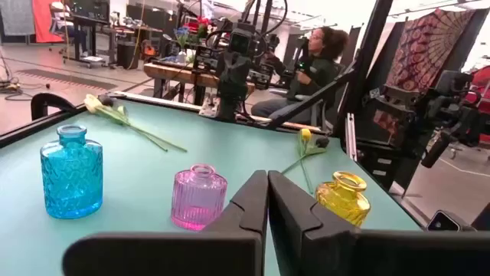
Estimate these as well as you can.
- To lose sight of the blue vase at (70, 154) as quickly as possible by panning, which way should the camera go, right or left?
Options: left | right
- right
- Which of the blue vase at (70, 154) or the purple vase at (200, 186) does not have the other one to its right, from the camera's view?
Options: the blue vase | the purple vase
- the purple vase
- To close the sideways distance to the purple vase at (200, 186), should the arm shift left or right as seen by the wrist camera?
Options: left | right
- left
